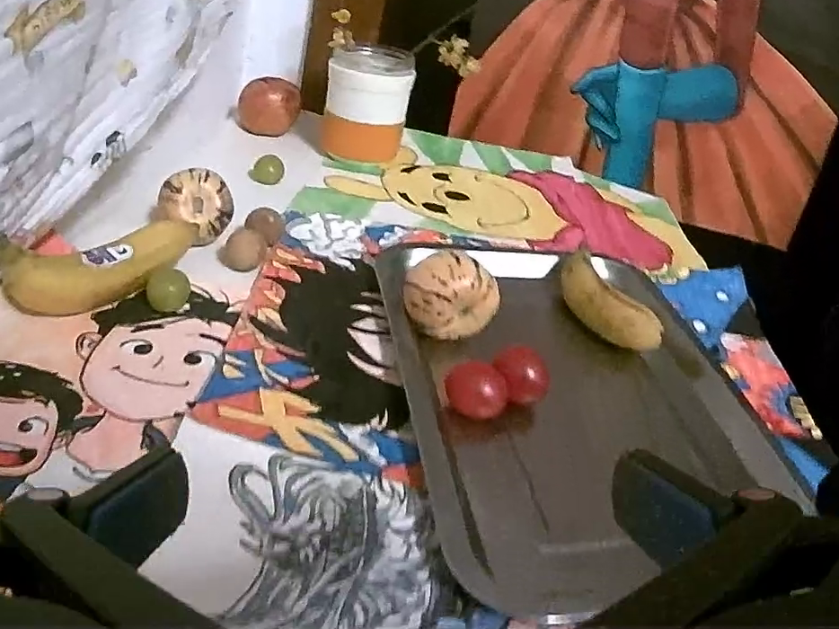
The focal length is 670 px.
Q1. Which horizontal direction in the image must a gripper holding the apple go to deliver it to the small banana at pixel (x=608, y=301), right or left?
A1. Right

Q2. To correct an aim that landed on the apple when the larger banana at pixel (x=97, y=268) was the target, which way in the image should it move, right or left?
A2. Left

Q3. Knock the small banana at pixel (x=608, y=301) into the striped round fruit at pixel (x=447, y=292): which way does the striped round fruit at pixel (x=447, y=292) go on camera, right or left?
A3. Left

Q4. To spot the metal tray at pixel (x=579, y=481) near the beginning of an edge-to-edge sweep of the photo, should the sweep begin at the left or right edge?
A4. Right

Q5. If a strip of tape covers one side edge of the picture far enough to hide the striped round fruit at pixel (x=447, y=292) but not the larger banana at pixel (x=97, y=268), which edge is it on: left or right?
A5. Right

